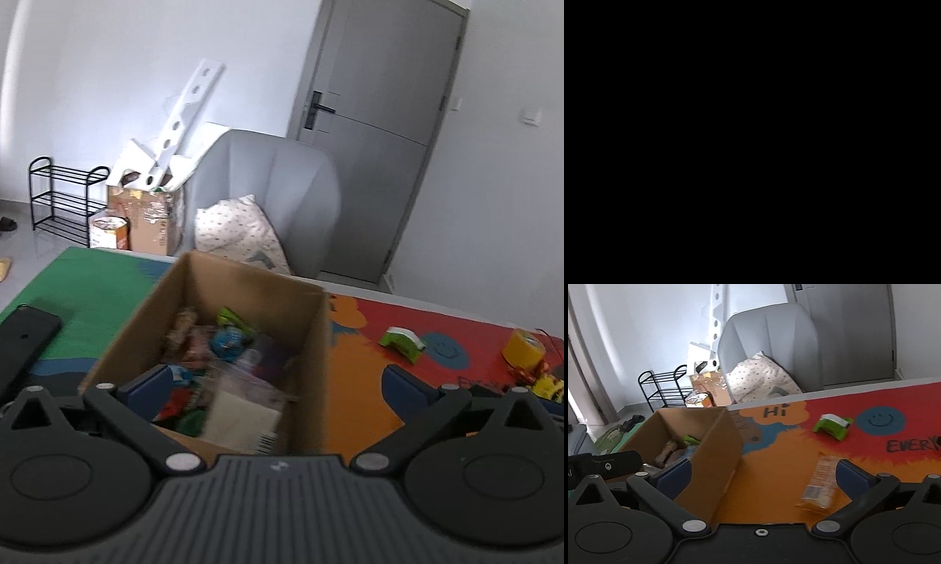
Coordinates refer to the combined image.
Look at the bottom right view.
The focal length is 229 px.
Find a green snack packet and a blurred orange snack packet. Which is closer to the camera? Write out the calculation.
Green snack packet: pixel (833, 425), depth ≈ 37.6 cm
Blurred orange snack packet: pixel (818, 485), depth ≈ 27.5 cm
Compare the depths: 27.5 < 37.6
Closer: blurred orange snack packet
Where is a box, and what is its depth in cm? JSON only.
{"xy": [721, 445], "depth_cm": 31.9}
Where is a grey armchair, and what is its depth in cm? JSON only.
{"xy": [776, 347], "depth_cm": 107.1}
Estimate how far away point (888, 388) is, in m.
0.47
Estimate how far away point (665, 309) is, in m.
1.96
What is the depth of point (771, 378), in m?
1.02
